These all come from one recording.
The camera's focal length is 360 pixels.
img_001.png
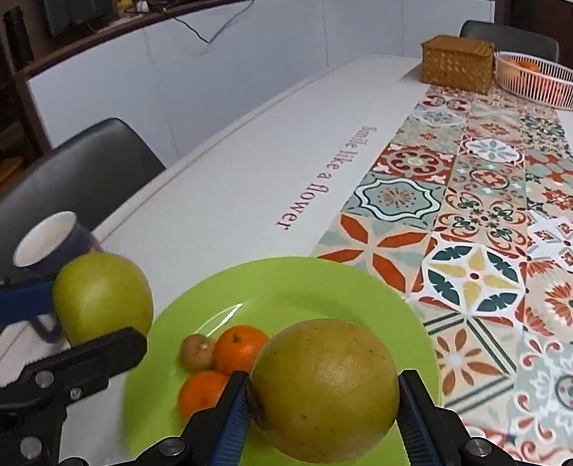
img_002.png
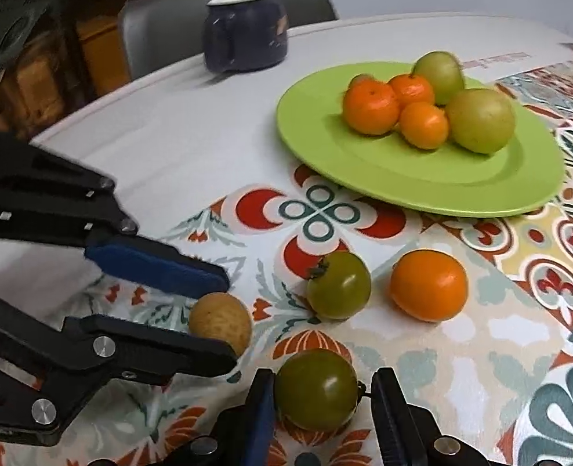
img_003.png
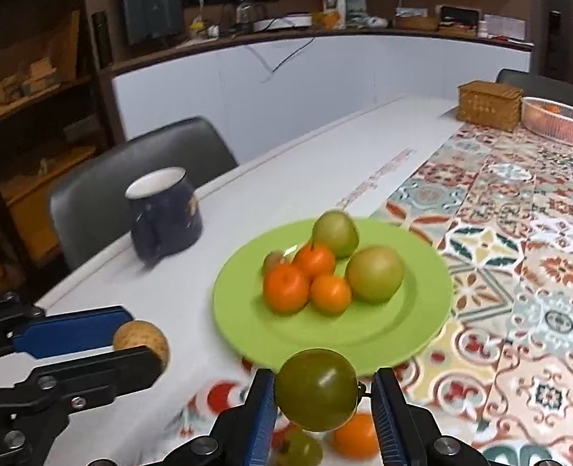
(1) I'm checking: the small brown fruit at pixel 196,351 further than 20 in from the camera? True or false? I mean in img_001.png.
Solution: false
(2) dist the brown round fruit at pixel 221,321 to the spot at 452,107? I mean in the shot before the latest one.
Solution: about 8 in
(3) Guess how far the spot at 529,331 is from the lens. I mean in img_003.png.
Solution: about 10 in
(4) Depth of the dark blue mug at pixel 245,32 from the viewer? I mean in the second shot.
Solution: about 13 in
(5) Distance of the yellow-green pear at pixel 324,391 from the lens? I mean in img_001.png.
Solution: about 4 in
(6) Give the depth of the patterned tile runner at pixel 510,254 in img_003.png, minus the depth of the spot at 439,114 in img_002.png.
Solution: 5 in
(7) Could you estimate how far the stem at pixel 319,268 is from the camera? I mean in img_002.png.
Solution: about 6 in
